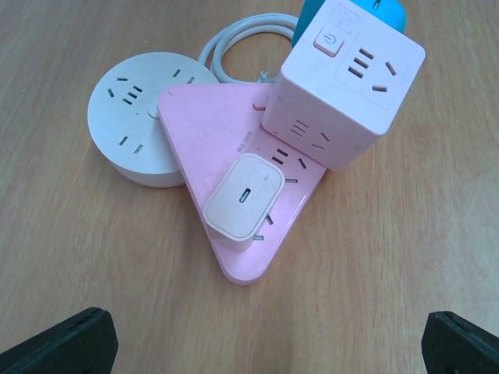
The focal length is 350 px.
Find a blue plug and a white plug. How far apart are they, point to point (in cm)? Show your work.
Blue plug: at (394, 13), depth ≈ 18.0 cm
White plug: at (242, 201), depth ≈ 16.3 cm
Offset across the image ≈ 12.7 cm
Depth offset = 18.0 - 16.3 = 1.7 cm
Distance = sqrt(offset across the image^2 + depth offset^2) = sqrt(12.7^2 + 1.7^2) = 12.8 cm
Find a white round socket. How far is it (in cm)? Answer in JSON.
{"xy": [126, 132], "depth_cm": 24.2}
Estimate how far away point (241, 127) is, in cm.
21.8
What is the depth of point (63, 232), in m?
0.273
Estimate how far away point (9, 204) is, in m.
0.297
